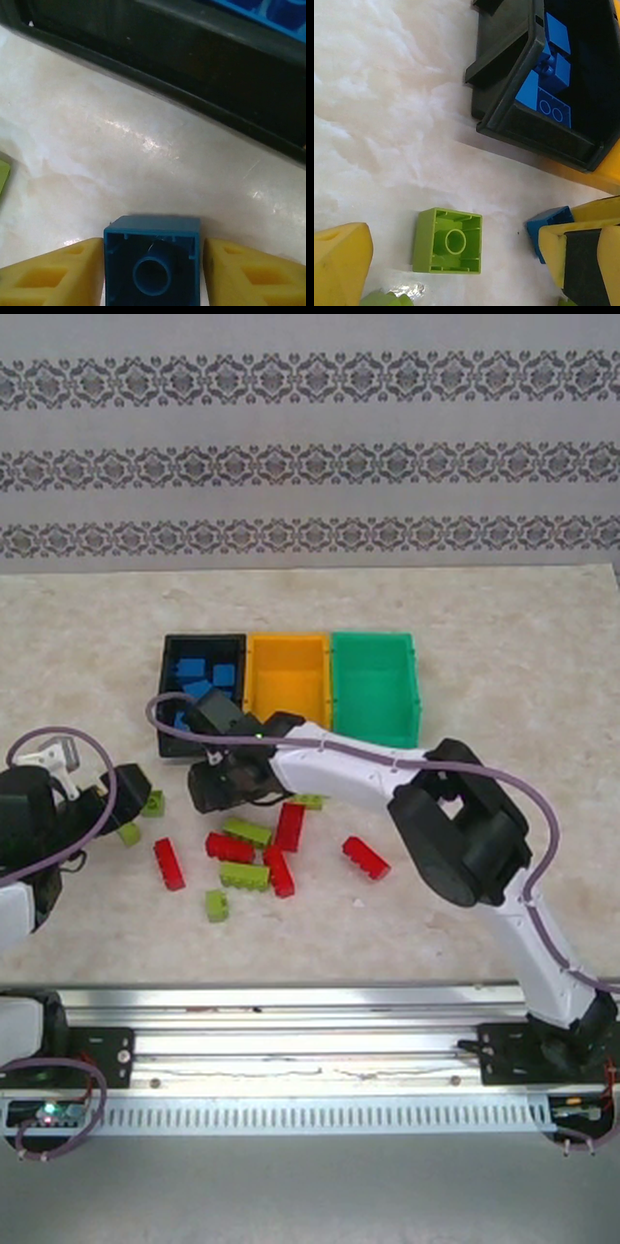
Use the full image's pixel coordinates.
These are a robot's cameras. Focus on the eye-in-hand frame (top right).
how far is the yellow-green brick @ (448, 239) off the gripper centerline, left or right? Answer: left: 0.02 meters
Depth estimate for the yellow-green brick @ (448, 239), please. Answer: about 0.16 meters
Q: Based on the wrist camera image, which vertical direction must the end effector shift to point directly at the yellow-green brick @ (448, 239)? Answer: down
